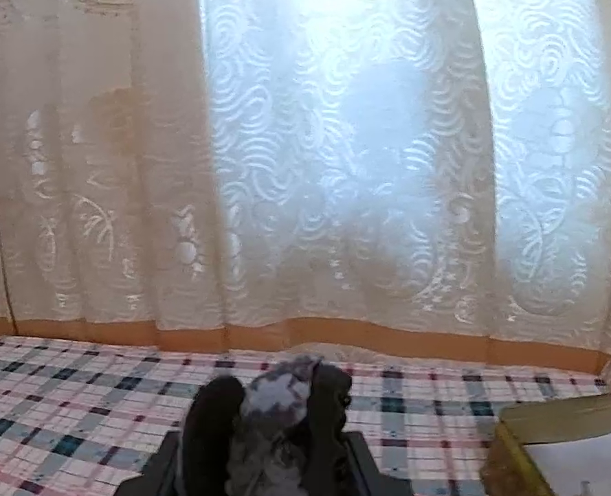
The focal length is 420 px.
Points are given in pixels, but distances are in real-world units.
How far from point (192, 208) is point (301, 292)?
0.466 feet

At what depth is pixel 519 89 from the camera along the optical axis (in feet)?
1.15

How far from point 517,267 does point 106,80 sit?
1.505ft

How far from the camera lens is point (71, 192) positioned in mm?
418

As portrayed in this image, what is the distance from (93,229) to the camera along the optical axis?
427 millimetres

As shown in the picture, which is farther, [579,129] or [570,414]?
[579,129]

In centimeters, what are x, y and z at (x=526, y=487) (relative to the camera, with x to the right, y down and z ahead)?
(13.3, 12.8, 18.9)

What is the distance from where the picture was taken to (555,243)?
1.226 ft

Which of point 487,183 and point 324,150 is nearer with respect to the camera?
point 487,183

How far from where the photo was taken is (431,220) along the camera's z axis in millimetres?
387

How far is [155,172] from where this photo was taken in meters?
0.40

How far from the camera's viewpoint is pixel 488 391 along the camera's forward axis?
0.37 meters

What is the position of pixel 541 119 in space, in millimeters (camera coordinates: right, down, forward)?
(228, -135, 350)

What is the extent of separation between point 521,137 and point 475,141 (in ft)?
0.19

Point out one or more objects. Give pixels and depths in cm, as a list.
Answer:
- checked cloth (1, 437): 26.0 cm

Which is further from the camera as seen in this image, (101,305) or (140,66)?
(101,305)

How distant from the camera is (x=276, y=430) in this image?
9.4cm

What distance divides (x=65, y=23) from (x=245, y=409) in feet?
1.55
